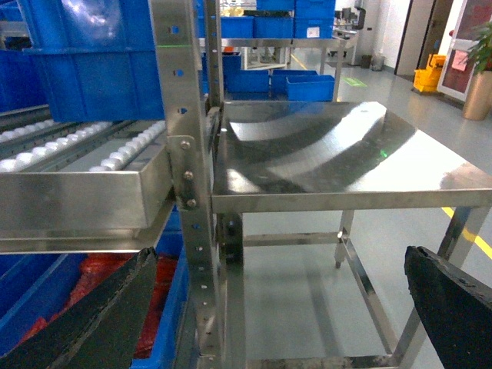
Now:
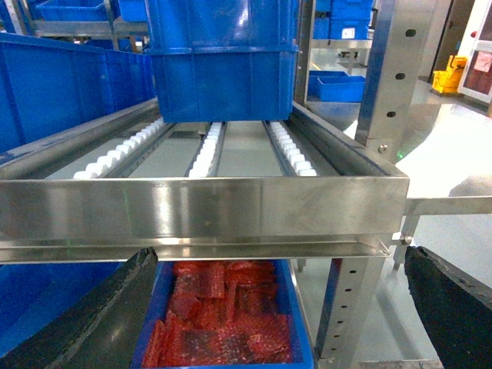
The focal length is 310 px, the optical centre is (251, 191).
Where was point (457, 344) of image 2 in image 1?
on the gripper
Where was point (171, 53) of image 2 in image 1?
[50, 53]
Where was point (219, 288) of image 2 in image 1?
hidden
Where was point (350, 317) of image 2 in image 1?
[216, 314]
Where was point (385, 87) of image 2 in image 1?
[167, 84]
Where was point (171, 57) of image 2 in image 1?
[50, 57]
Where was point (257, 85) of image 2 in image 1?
[139, 84]
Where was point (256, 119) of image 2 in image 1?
[144, 118]
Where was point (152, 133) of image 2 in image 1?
[29, 132]
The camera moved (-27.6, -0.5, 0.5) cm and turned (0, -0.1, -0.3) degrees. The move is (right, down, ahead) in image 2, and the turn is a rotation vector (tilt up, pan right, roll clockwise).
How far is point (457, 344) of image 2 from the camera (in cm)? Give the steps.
In image 1: it moves with the camera, so can't triangulate
Estimated depth ≈ 7.9 cm
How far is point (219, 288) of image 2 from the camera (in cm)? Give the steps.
In image 1: hidden, so can't triangulate
Estimated depth ≈ 82.3 cm
